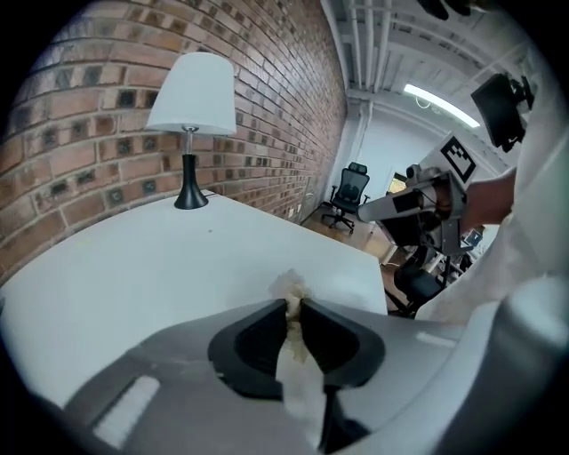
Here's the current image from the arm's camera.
Measured from the camera, the spot at pixel <367, 259> is 28 cm away.
Seen from the camera, the spot at pixel <290, 250> lies at a depth of 25 cm.
Of the pair the spot at pixel <341, 227> and the spot at pixel <241, 267>, the one farther out is the spot at pixel <341, 227>.
Measured from the camera, the spot at pixel <164, 238> is 19 cm away.
In camera coordinates, the spot at pixel <272, 172> has a depth of 83 cm.
Going straight from the spot at pixel <241, 267> to the spot at pixel <341, 227> covers 241 cm.
The range from the camera to the spot at pixel <332, 220> is 250 cm.
Going straight from the spot at pixel <272, 172> to the spot at pixel <290, 250> covers 72 cm.
